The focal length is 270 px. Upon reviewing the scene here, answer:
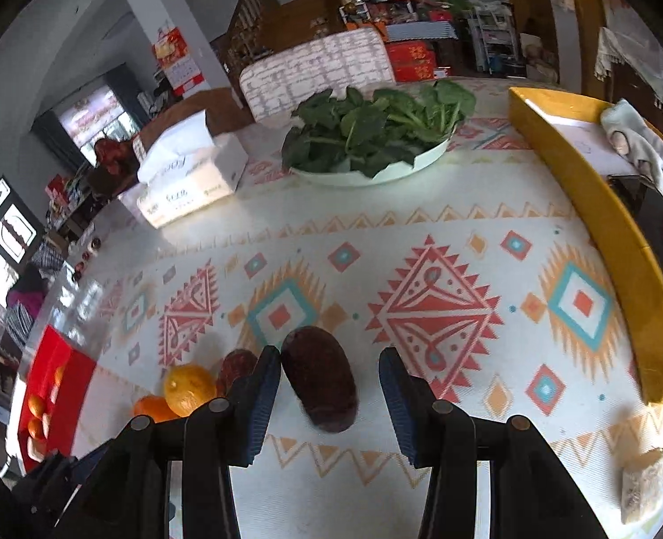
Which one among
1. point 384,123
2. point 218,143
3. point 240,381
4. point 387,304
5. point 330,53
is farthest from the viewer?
point 330,53

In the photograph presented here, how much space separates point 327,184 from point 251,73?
0.636 metres

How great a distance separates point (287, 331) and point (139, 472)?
11.8 cm

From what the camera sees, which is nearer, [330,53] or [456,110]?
[456,110]

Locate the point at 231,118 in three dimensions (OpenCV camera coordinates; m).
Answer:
(-0.296, -0.455, 0.686)

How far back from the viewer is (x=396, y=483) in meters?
0.088

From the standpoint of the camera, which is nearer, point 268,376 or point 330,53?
point 268,376

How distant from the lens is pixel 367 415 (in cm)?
11.3

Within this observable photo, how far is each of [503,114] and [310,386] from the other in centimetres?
35.1

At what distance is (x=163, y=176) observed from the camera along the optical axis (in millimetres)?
279

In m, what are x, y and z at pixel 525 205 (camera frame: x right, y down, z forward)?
(0.138, -0.047, 0.155)

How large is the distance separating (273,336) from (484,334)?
118 mm

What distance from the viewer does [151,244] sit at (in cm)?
30.8

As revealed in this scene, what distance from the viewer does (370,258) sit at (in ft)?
0.562

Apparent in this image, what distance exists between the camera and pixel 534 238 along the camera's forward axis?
0.138m

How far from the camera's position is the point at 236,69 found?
232.9 centimetres

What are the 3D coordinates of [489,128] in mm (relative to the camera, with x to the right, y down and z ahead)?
(169, -153, 229)

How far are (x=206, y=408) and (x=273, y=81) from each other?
78.3cm

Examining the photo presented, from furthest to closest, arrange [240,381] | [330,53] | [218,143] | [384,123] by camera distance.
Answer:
[330,53] → [218,143] → [384,123] → [240,381]

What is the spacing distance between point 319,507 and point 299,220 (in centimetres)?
19.8

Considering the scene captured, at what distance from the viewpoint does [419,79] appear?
153.2 cm

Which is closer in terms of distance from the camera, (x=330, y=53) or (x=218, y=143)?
(x=218, y=143)

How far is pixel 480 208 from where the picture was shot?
0.167 meters
